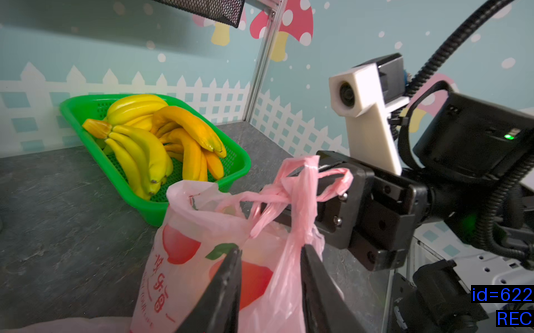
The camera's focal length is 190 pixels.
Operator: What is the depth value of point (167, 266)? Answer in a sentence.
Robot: It's 16.4 centimeters away.
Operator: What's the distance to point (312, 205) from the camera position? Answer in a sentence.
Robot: I'd say 11.1 centimeters.
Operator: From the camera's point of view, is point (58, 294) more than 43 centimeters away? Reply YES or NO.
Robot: NO.
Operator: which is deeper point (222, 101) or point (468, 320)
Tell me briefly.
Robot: Point (222, 101), I'd say.
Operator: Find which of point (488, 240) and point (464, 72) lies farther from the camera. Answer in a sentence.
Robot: Point (464, 72) is further away.
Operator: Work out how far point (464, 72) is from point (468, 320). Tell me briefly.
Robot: roughly 49.8 centimeters
